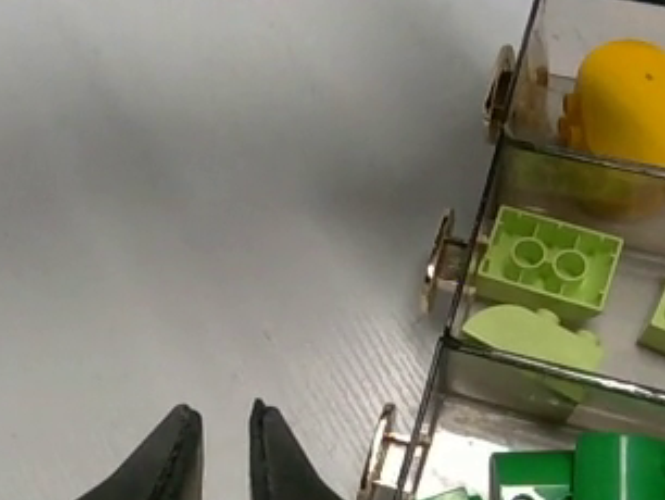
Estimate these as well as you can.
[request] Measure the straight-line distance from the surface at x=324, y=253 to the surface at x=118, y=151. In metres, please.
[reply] 0.115 m
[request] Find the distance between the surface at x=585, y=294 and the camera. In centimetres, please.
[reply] 33.3 cm
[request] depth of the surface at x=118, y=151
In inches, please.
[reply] 16.0 in
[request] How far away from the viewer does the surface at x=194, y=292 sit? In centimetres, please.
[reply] 36.9 cm
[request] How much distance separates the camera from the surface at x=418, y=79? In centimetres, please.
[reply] 40.5 cm
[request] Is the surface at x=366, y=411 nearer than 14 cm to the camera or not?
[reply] nope
